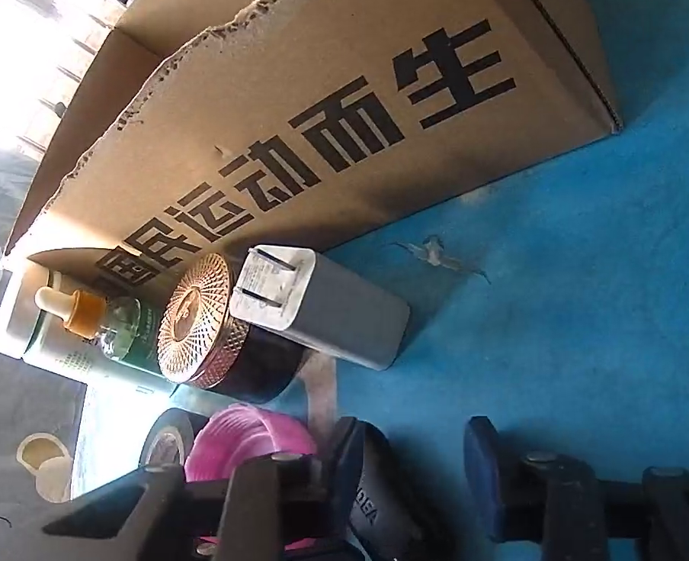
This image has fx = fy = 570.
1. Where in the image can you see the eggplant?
No eggplant in this image
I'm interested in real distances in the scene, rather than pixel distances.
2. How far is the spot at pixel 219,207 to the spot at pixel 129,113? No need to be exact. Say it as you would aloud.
Six centimetres
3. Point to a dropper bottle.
96,319
